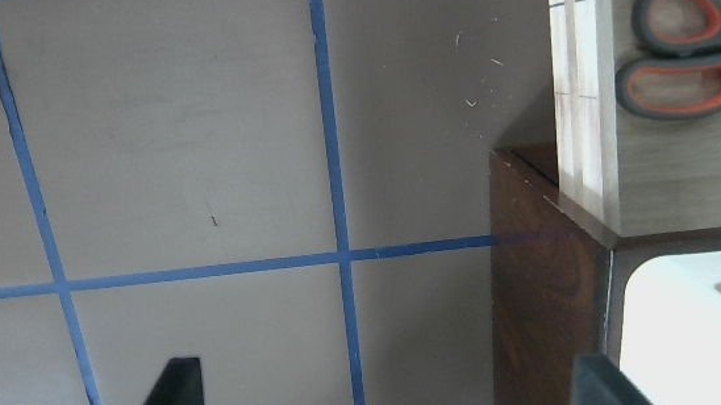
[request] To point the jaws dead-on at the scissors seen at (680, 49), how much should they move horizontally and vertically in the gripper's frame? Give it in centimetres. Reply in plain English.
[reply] The end effector points straight at the scissors seen at (680, 49) after shifting 16.7 cm to the right and 8.8 cm up.
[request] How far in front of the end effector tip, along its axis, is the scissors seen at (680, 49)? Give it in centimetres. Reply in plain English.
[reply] In the pointing direction, the distance still to close between the jaws and the scissors seen at (680, 49) is 19.9 cm.
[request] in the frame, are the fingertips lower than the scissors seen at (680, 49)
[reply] Yes.
